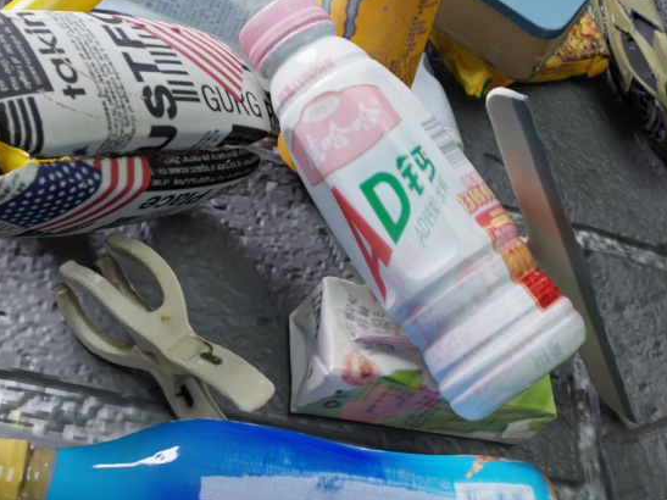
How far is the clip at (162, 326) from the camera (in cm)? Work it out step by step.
Opposite edges: (107, 238), (257, 410)
True size: about 9.4 cm
Size in the image = sqrt((257 - 107)^2 + (410 - 238)^2) = 228 px
Focal length: about 1120 px
Depth = focal length * true size / size in the image = 1120 * 9.4 / 228 = 46.2 cm
